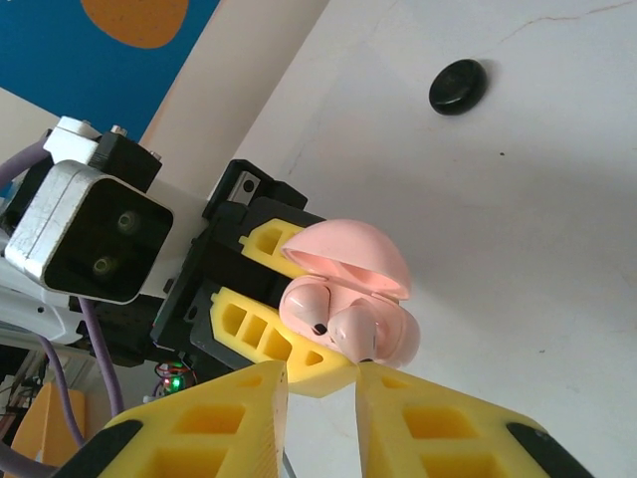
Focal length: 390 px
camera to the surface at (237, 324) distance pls Approx. 0.156 m
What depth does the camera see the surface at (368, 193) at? Approx. 0.378 m
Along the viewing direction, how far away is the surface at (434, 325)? Approx. 0.274 m
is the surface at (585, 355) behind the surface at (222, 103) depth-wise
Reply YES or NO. NO
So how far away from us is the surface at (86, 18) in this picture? Approx. 0.551 m
